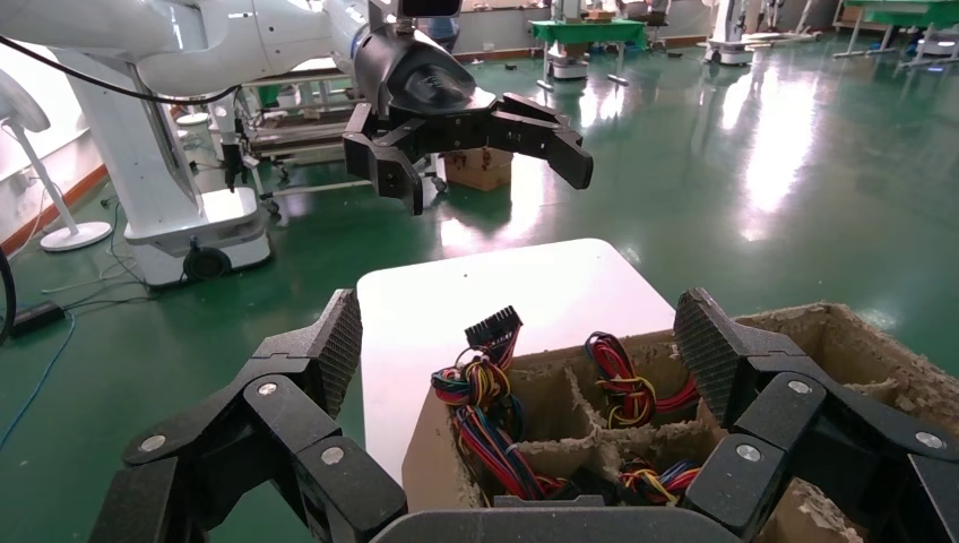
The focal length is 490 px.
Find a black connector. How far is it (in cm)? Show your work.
Pixel: (487, 334)
Edge pixels: (469, 344), (518, 318)
Span in pixels = √((518 − 469)² + (344 − 318)²) = 55 px
Physical span ≈ 5.0 cm
Depth = focal length × physical span ÷ span in pixels = 490 × 5.0 ÷ 55 = 44.5 cm
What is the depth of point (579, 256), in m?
1.076
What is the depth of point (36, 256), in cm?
261.6
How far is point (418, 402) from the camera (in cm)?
73.2
